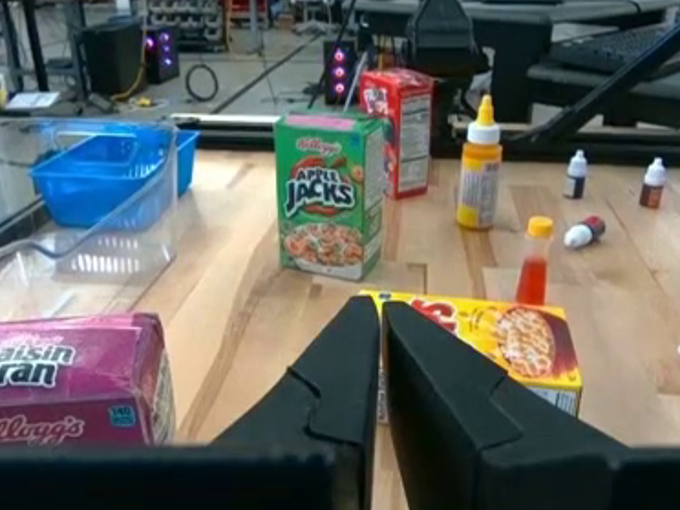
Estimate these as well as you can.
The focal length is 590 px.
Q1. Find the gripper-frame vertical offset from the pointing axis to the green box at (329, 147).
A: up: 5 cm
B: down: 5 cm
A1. B

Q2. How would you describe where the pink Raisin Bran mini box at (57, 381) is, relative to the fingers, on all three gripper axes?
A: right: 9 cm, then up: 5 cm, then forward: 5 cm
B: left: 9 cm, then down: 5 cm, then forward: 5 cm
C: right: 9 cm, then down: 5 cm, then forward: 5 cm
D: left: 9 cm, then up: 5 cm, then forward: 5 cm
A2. B

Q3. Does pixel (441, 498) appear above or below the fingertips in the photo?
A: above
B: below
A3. B

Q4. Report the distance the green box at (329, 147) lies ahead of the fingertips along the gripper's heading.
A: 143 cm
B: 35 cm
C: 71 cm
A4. B

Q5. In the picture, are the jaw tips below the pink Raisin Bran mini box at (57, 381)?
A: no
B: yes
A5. A

